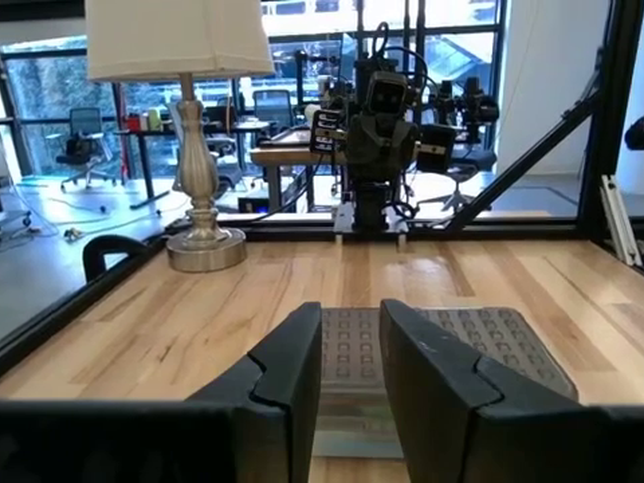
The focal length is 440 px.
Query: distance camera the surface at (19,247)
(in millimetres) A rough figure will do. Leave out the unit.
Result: 3400
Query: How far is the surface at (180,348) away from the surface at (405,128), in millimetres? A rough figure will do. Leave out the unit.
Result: 376
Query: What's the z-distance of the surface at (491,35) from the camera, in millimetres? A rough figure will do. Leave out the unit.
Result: 4207
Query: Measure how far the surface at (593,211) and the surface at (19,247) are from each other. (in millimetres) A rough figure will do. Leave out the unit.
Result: 3927
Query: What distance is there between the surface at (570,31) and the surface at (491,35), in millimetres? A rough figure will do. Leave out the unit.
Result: 694
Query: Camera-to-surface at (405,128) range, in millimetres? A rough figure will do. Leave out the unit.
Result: 554
